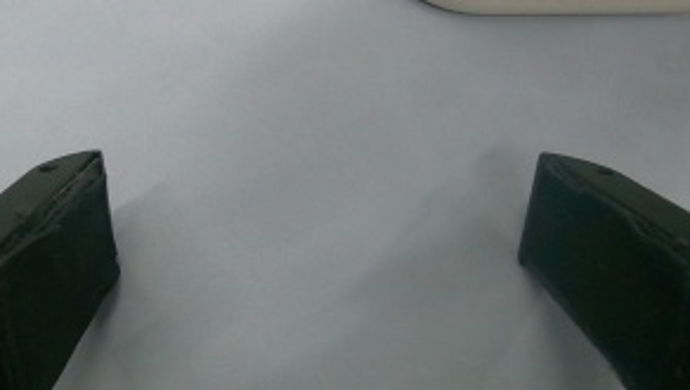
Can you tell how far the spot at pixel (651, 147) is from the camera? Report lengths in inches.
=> Somewhere near 4.9 in.
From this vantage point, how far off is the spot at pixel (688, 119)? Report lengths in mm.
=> Estimated at 129 mm.
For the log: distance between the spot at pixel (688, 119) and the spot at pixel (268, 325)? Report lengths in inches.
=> About 4.3 in apart.
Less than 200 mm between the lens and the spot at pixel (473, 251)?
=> Yes
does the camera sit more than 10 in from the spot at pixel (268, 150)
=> No
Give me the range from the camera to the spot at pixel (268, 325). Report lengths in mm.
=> It's roughly 98 mm from the lens.
